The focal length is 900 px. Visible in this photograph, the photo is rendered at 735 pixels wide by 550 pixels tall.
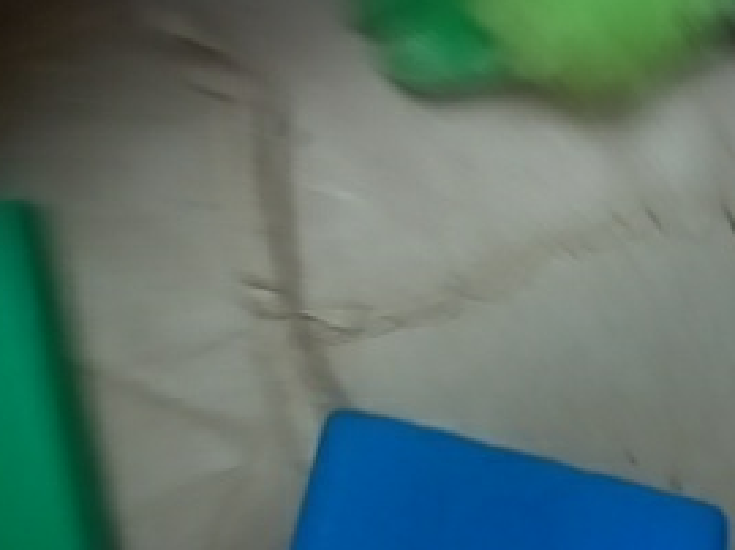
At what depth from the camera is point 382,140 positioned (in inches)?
6.71

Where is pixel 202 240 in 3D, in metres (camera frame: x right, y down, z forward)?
(-0.031, -0.006, 0.171)

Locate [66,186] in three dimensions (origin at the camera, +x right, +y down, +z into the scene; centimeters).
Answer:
(-5.7, -1.7, 17.4)

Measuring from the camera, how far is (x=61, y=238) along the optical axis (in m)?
0.172

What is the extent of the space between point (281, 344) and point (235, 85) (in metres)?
0.049

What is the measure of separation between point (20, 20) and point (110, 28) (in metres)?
0.018

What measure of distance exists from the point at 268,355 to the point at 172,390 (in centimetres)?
1.9

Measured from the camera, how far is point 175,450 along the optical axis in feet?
0.544

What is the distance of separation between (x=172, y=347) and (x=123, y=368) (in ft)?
0.033

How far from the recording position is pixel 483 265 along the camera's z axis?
0.166m

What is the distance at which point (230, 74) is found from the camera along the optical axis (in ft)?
0.571

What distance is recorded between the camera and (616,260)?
16.5 centimetres

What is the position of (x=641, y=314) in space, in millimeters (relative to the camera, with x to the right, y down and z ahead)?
(50, 7, 163)

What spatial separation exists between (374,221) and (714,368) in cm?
6.8

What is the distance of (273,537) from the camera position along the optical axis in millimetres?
162

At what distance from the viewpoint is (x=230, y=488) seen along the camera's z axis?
16.4 cm

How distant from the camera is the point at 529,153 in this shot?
0.168 m

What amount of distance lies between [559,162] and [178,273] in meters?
0.073
